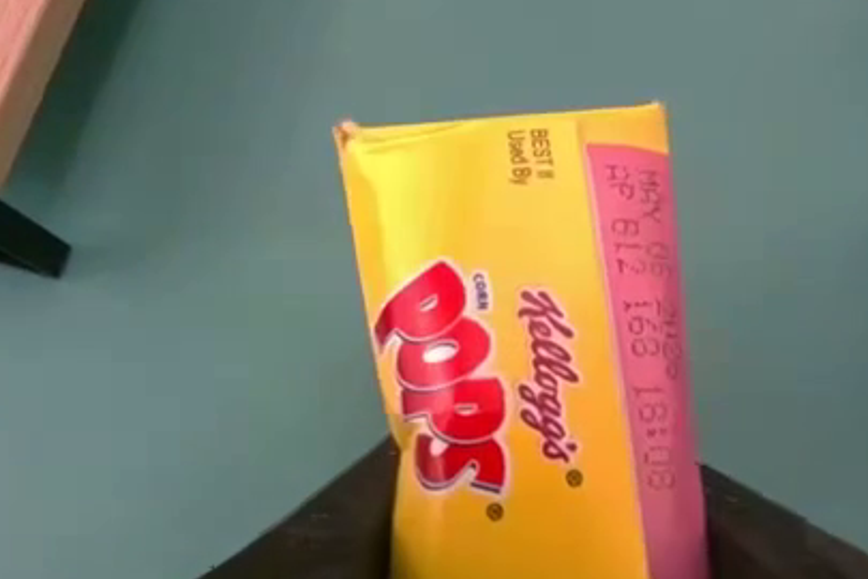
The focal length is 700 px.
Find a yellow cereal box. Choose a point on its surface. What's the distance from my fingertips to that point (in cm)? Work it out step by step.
Where the fingertips would meet: at (524, 464), depth ~ 11.0 cm
Yellow cereal box: at (509, 206), depth ~ 8.1 cm
Forward = object depth - fingertip depth = 8.1 - 11.0 = -2.9 cm
Right of the fingertips ~ -0.4 cm
Down from the fingertips ~ -3.5 cm
Distance = sqrt(forward**2 + right**2 + down**2) = sqrt((-2.9)**2 + (-0.4)**2 + (-3.5)**2) = 4.6 cm
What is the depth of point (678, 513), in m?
0.076
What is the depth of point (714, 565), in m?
0.077
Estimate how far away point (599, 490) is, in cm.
7.6
